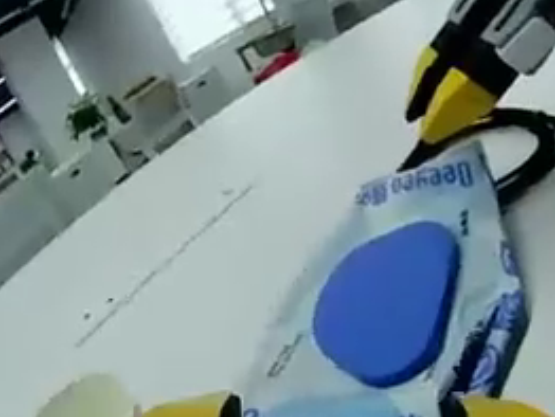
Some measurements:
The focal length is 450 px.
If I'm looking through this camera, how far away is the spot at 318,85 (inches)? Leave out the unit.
32.5
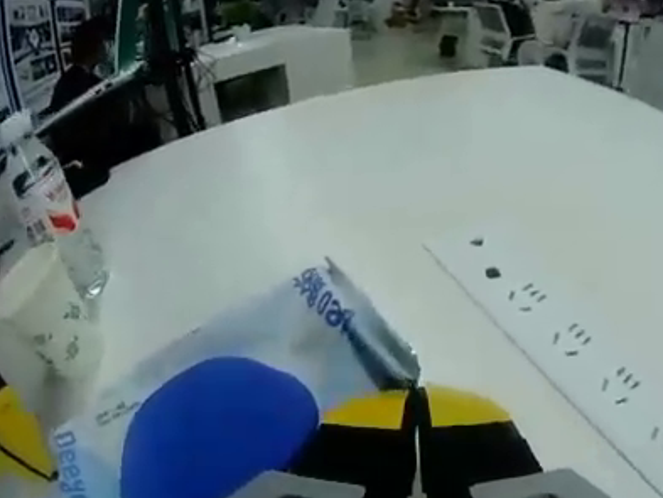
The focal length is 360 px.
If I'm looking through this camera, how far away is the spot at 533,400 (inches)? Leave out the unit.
6.0
